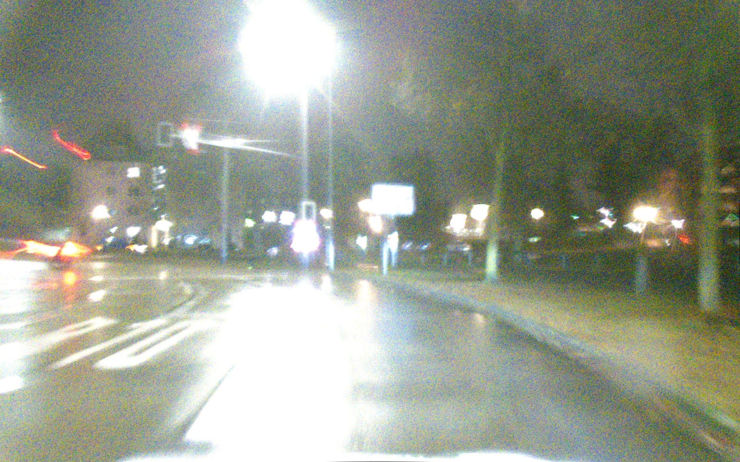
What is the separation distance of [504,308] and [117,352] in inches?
308

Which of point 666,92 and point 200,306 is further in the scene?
point 200,306

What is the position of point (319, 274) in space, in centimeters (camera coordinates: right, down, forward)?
(-252, 200, 2751)

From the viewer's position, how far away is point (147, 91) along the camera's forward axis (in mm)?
27315

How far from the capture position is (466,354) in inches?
324

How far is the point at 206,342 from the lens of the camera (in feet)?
29.9

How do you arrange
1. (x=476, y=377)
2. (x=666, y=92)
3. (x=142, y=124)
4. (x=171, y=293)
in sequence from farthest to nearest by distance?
1. (x=142, y=124)
2. (x=171, y=293)
3. (x=666, y=92)
4. (x=476, y=377)

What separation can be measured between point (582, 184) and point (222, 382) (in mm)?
13873

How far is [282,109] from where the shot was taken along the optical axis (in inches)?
1873

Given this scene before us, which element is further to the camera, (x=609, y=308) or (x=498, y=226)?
(x=498, y=226)

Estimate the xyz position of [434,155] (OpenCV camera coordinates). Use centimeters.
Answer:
(232, -272, 2469)

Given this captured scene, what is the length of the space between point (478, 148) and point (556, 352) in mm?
13369

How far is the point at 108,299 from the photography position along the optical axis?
1494cm

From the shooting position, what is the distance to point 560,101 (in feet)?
58.7

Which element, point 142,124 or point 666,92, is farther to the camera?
point 142,124

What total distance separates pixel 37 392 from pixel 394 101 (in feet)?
49.6

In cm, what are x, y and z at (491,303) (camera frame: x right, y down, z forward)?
(258, 164, 1392)

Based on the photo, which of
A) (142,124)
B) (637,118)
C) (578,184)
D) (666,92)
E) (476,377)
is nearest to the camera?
(476,377)

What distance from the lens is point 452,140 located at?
21443 mm

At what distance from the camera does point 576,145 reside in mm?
18571

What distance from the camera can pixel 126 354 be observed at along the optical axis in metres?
7.99

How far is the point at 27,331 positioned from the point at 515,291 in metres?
12.3

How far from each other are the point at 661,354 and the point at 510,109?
13.5 m
